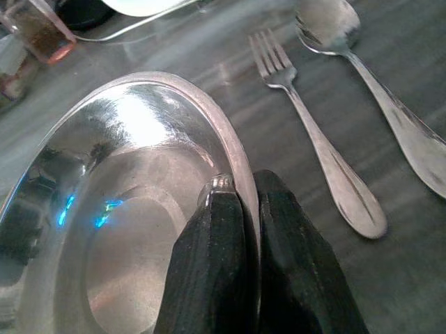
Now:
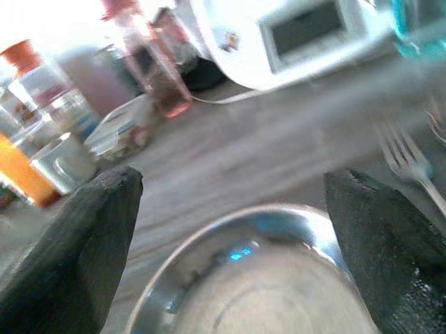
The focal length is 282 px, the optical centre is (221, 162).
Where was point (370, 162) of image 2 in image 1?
[245, 76]
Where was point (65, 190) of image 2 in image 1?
out of view
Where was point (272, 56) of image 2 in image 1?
out of view
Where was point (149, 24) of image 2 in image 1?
out of view
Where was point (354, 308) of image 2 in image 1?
hidden
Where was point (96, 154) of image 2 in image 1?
out of view
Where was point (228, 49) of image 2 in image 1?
out of view
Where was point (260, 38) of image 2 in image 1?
out of view
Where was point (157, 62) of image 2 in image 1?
out of view
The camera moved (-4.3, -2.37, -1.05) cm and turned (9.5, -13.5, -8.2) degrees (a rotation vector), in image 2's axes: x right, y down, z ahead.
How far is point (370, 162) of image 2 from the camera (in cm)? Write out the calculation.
Same point in image 1: (245, 76)
Lens distortion: small
Without the rotation = (245, 76) rotated by (-9.5, 13.5, 8.2) degrees = (322, 131)
Disparity in x = 322 − 370 = -48 px
Pixels from centre = 322 − 221 = 101 px
Depth = (focal length × move right − pixels from centre × move ahead) / disparity = (282 × (-4.3) − 101 × (-1.05)) / (-48) = (-1212.6 − (-106.05)) / (-48) = -1106.55 / (-48) = 23.1 cm
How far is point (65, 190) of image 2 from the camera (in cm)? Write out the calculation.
Same point in image 1: out of view, so can't triangulate
Depth ≈ 50.4 cm
